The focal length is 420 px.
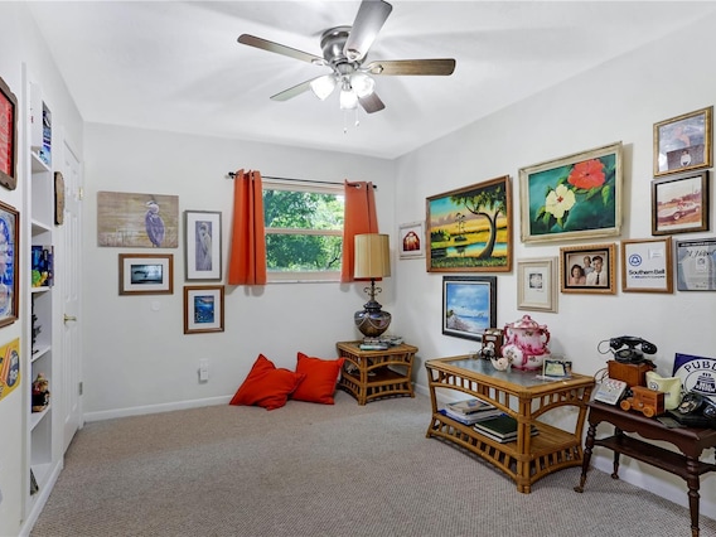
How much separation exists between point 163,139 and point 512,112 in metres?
2.89

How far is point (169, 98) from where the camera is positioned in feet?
9.70

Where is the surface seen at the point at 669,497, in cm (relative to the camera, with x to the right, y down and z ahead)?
(163, 120, 228)

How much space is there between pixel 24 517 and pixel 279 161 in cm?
322

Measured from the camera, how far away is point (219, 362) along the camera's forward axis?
12.5 ft

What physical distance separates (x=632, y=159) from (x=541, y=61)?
78cm

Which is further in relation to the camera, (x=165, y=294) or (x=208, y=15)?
(x=165, y=294)

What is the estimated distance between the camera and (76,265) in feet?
10.1

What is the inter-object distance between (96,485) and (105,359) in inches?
52.5

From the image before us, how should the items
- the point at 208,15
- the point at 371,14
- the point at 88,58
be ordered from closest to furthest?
the point at 371,14 < the point at 208,15 < the point at 88,58

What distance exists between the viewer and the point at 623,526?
6.70 feet

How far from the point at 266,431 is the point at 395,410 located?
3.72ft

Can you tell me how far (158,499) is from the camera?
86.2 inches

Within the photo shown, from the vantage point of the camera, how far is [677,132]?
2261 millimetres

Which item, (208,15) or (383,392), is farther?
(383,392)

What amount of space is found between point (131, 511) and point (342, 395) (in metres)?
2.18

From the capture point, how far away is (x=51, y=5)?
189 cm

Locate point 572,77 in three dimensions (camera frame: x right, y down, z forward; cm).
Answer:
(138, -124, 279)

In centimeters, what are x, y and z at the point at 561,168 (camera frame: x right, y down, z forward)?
(134, -66, 284)

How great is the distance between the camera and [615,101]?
2.56 metres

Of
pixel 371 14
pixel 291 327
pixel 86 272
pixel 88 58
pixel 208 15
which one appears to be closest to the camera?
pixel 371 14

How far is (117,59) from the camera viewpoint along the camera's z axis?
2.39 m
